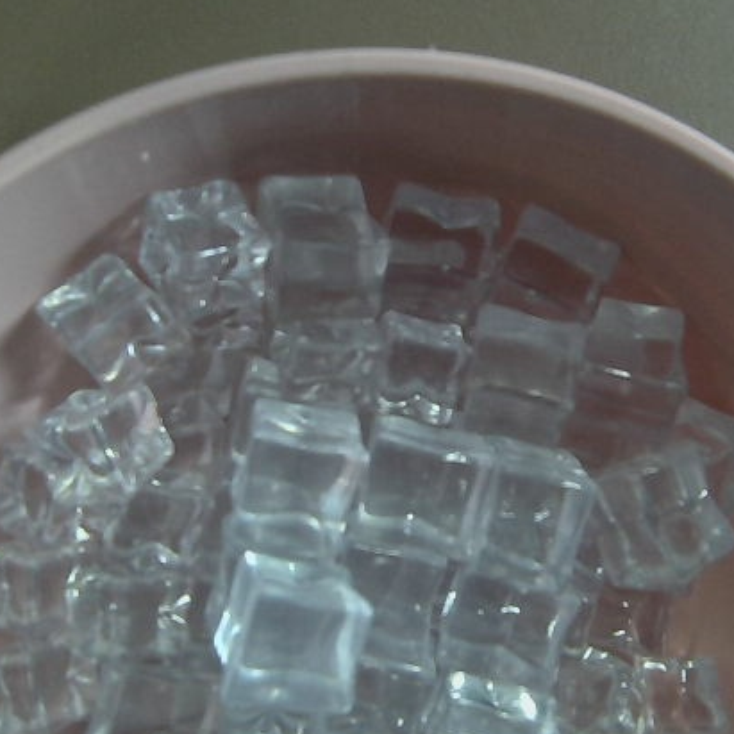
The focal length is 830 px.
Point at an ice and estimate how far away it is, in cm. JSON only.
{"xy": [108, 316], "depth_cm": 16.1}
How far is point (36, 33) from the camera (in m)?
0.201
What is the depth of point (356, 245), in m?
0.168
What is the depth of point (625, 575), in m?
0.178
